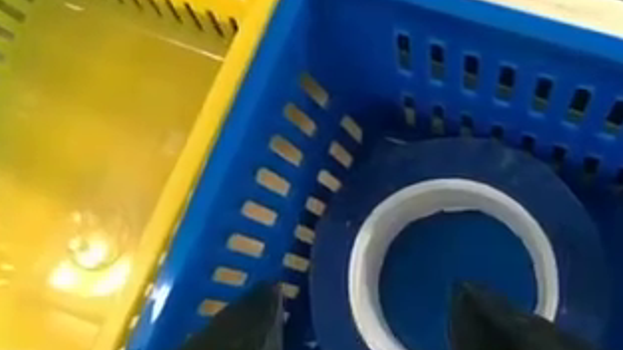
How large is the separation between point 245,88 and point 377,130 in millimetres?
51

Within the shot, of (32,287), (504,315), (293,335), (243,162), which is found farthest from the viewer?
(32,287)

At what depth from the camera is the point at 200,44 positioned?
185 mm

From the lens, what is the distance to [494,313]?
9.0cm

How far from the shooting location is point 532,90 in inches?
4.81

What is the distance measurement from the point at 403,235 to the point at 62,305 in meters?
0.098

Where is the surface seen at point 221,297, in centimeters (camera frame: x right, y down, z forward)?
(-1.8, 2.4, 12.7)

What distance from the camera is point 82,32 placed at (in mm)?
197

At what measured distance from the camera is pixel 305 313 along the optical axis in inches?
6.34

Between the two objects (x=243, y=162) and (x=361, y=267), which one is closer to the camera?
(x=243, y=162)

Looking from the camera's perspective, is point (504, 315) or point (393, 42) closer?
point (504, 315)

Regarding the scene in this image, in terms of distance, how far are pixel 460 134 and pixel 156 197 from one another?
8.6 centimetres

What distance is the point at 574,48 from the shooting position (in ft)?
0.344

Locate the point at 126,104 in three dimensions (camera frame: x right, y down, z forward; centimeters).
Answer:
(-5.4, -2.1, 18.9)

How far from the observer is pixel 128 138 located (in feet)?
0.614

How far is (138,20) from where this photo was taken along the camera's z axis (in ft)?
0.628

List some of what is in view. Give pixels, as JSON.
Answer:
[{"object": "blue tape roll", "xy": [450, 297]}]

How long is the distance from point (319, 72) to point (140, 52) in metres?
0.079
